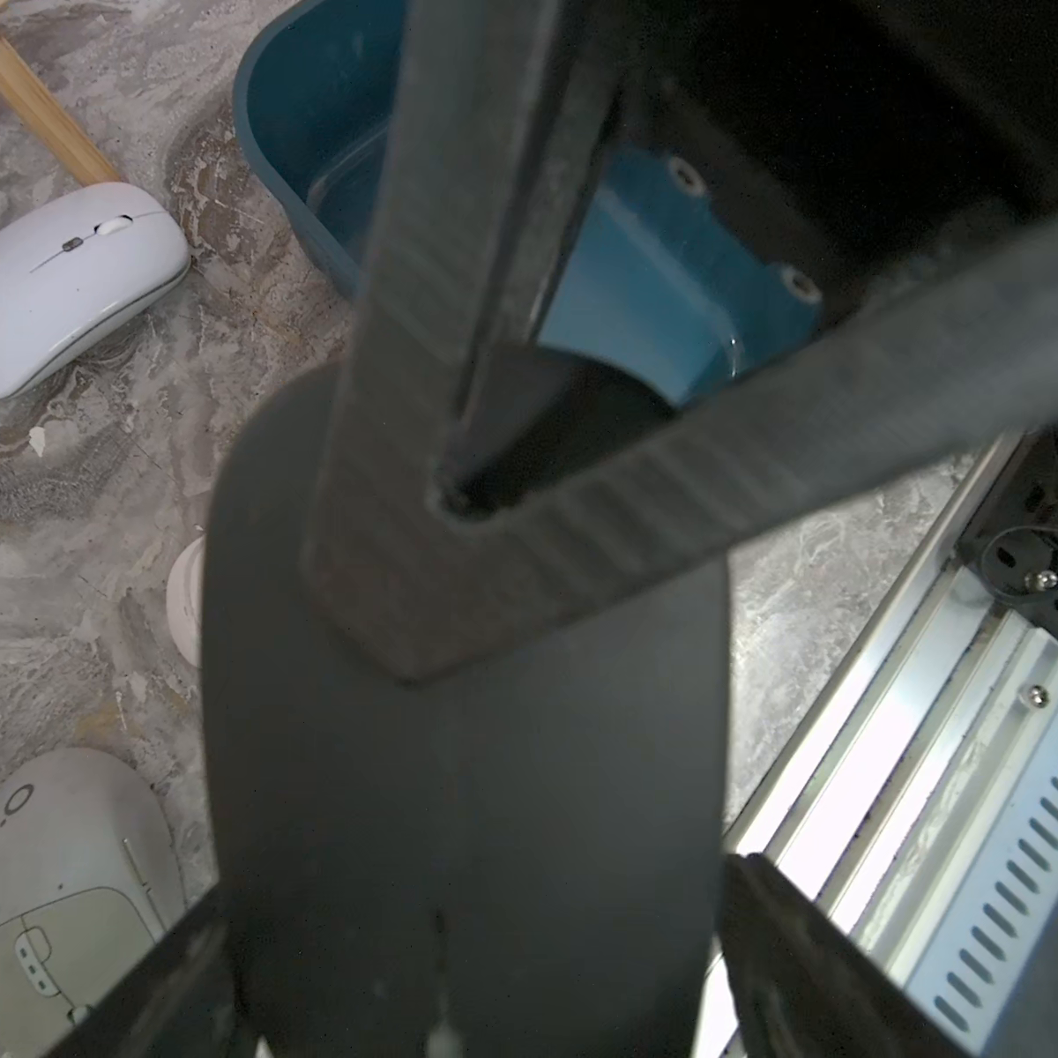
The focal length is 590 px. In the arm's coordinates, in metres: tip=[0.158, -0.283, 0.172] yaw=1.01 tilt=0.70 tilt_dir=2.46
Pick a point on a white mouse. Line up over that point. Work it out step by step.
White mouse: at (93, 255)
Going straight down, the gripper lands at: (461, 754)
Offset right in the image ~ -0.157 m
Offset up in the image ~ 0.191 m
Image right, in the arm's axes = (cos(yaw), sin(yaw)) = (cos(1.01), sin(1.01)) = (0.532, 0.847)
Image up, in the arm's axes = (-sin(yaw), cos(yaw)) = (-0.847, 0.532)
Move = offset right * image right + offset up * image up = -0.157 * (0.532, 0.847) + 0.191 * (-0.847, 0.532) = (-0.245, -0.031) m
Goal = tip + move = (0.158, -0.283) + (-0.245, -0.031) = (-0.087, -0.314) m
Length of the move = sqrt((-0.245)**2 + (-0.031)**2) = 0.247 m
Lined up before the move (within 0.02 m)? 0.247 >= 0.02, so no
